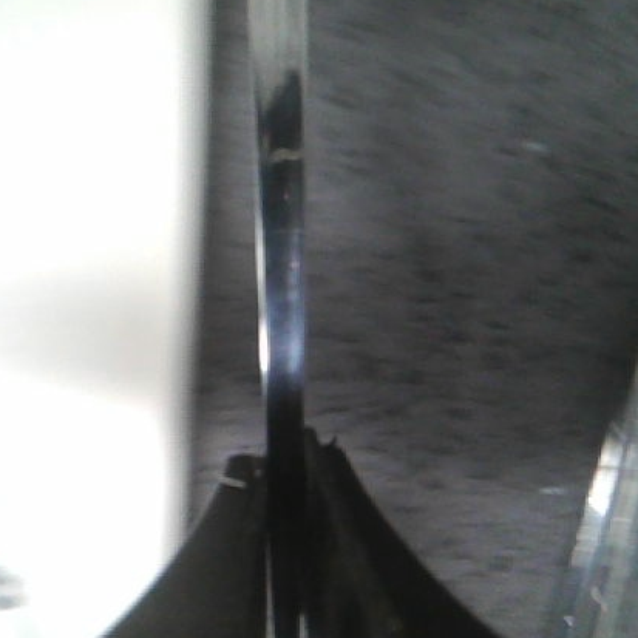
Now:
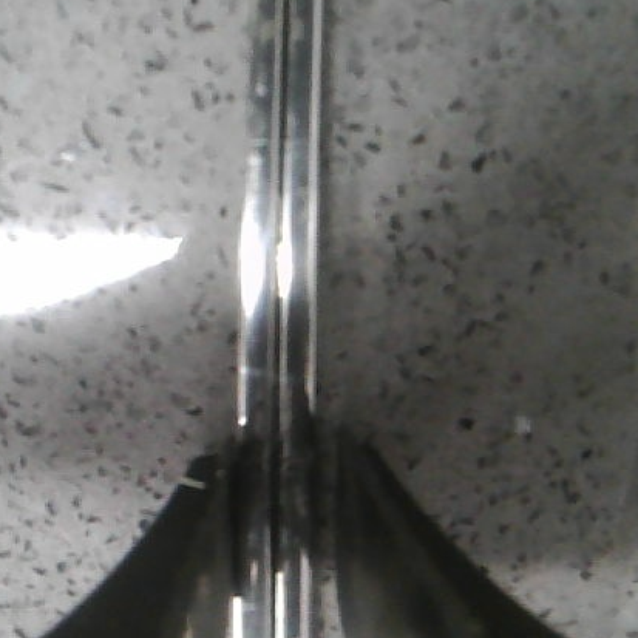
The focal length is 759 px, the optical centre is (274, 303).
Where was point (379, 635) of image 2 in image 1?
on the gripper
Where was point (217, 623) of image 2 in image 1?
on the gripper
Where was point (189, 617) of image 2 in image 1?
on the gripper
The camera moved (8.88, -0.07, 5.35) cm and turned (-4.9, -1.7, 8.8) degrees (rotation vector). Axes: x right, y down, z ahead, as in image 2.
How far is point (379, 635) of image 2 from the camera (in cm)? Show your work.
Same point in image 1: it moves with the camera, so can't triangulate
Depth by eye ~ 9.0 cm
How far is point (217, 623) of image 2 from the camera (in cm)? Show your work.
Same point in image 1: it moves with the camera, so can't triangulate
Depth by eye ~ 9.9 cm
